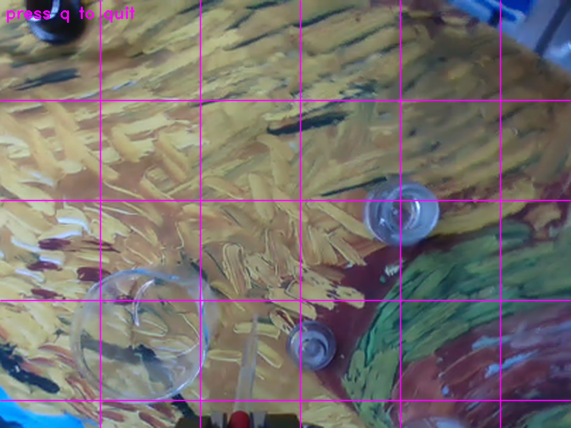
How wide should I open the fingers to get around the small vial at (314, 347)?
0.038 metres.

